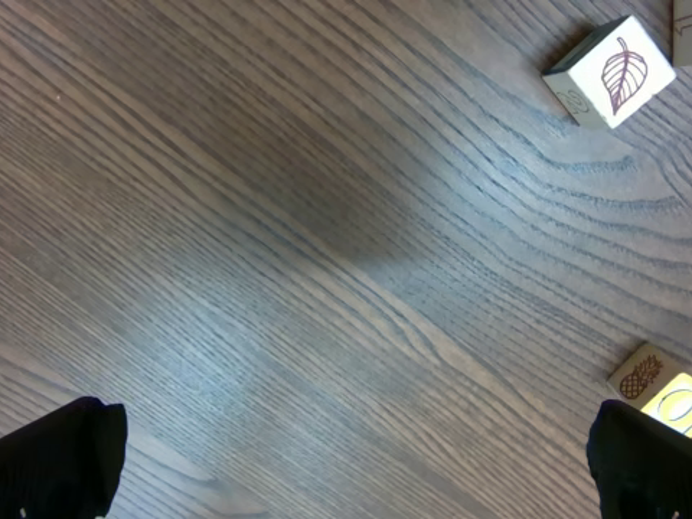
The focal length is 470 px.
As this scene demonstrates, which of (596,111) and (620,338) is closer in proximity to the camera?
(596,111)

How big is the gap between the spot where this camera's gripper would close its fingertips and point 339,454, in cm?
19.6

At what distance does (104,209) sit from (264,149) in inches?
3.52

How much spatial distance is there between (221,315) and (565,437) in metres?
0.204

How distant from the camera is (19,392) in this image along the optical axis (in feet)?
0.891

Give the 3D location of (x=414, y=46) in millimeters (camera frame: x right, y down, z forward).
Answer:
(30, -94, 208)

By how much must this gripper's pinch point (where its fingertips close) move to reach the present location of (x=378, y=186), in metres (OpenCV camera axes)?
(0.018, -0.069, 0.132)

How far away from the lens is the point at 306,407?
0.265 metres

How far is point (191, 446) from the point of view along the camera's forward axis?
277 millimetres

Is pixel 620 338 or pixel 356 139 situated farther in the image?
pixel 620 338

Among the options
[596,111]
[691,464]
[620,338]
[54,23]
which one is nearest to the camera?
[691,464]

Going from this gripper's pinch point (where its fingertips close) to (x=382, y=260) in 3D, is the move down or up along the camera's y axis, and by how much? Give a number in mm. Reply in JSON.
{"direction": "up", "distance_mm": 34}

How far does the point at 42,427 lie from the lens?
0.075 m

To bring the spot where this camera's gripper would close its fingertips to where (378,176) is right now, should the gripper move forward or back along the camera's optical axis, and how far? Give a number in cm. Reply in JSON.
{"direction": "forward", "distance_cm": 13.0}

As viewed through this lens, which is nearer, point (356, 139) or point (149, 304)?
point (356, 139)

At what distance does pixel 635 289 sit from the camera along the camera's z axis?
236 millimetres

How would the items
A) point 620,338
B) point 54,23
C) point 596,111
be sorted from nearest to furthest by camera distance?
1. point 596,111
2. point 54,23
3. point 620,338

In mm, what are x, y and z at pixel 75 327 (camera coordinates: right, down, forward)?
(-151, 38, 257)

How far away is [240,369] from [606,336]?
0.196 metres

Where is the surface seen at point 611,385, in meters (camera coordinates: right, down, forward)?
(0.141, 0.067, 0.248)

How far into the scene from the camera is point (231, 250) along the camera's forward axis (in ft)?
0.786

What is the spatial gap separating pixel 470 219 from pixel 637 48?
0.094m

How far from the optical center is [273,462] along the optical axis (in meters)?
0.278

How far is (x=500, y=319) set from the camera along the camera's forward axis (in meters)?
0.244

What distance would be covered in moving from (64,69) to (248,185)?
0.101 metres

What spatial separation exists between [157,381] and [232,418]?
48 mm

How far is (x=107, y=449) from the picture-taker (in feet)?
0.295
